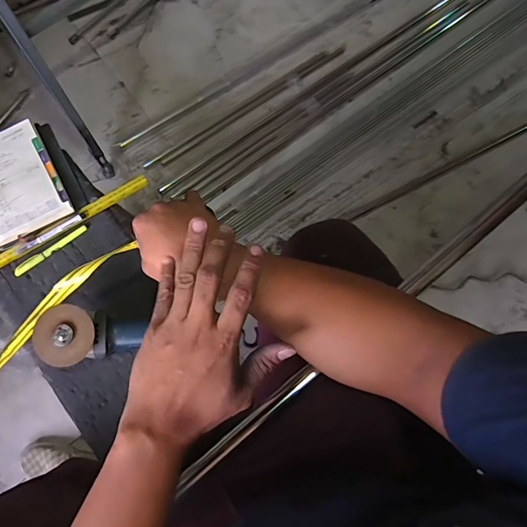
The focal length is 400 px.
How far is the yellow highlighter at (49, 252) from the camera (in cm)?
70.5
